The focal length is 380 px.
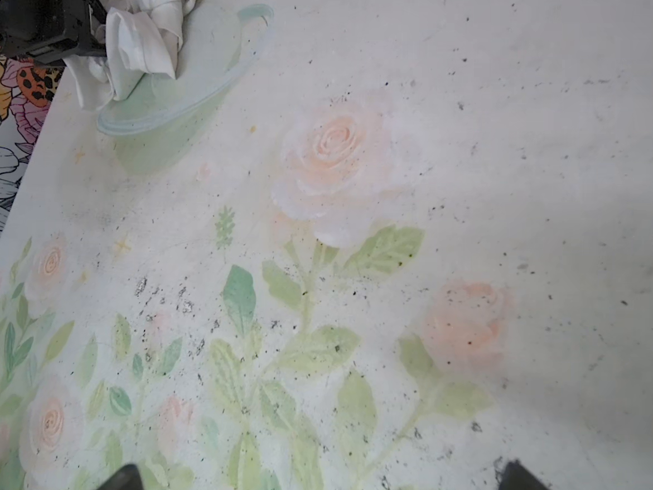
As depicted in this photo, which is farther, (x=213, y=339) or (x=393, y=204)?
(x=213, y=339)

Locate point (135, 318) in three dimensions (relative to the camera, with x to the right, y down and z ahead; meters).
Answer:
(-0.174, 0.063, 0.335)

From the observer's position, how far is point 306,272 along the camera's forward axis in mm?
256

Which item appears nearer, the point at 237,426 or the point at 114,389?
the point at 237,426

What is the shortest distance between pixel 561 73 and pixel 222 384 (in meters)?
0.277

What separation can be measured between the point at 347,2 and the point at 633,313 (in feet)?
0.918

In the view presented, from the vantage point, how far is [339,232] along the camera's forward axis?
252 millimetres

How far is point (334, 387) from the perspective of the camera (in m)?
0.223

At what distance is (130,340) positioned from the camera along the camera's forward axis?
1.083 feet

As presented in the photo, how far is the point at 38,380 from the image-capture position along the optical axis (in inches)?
15.32

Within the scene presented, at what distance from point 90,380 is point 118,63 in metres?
0.309

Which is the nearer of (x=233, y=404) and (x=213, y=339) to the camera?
(x=233, y=404)

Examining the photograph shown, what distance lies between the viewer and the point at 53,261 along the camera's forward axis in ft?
1.453

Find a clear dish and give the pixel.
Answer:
(201, 84)

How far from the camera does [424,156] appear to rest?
237mm

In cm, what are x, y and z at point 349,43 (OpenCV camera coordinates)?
(1.8, -14.3, 29.6)

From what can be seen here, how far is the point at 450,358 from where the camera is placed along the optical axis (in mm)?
196

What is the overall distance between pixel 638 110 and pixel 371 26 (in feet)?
0.593
